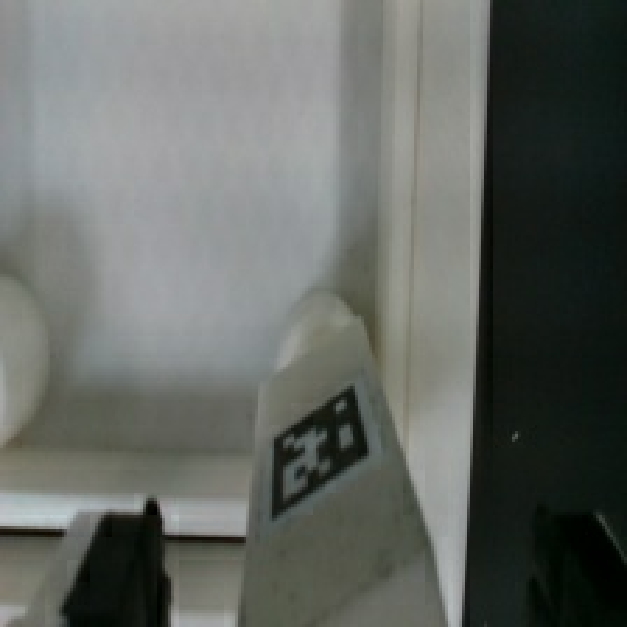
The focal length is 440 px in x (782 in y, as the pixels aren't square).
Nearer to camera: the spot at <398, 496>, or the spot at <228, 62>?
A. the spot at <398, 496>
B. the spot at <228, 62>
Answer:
A
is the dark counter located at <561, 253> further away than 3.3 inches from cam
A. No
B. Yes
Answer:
B
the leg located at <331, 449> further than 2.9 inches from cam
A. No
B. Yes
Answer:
B
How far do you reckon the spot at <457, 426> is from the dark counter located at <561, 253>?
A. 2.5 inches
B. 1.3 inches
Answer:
A
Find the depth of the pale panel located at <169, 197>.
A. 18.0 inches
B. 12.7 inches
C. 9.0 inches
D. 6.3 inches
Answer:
D
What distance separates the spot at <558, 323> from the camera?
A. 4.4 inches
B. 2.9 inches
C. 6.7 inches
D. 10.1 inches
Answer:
C
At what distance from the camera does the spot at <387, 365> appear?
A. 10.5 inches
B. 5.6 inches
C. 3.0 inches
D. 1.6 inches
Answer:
B
